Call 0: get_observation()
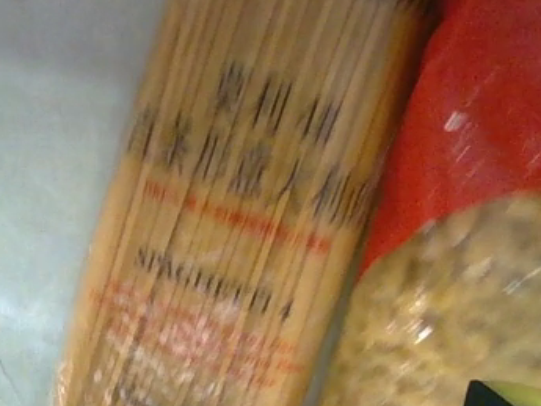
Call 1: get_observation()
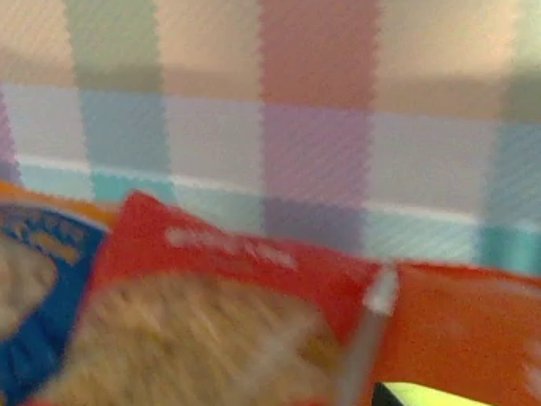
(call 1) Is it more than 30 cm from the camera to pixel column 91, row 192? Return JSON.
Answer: {"value": true}
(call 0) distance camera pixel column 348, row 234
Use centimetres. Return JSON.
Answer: {"value_cm": 17.3}
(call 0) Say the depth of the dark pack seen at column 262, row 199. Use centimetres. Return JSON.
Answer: {"value_cm": 16.5}
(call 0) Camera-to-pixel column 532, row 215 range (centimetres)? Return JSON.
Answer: {"value_cm": 16.0}
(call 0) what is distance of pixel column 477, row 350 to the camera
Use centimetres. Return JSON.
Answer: {"value_cm": 17.3}
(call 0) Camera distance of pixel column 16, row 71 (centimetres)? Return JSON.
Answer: {"value_cm": 18.7}
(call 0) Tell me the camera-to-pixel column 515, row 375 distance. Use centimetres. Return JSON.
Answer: {"value_cm": 17.3}
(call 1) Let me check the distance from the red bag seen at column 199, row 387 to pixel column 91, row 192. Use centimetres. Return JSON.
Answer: {"value_cm": 34.9}
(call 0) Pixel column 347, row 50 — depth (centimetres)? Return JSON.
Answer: {"value_cm": 16.1}
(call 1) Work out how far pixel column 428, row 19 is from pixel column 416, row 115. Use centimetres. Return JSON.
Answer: {"value_cm": 7.1}
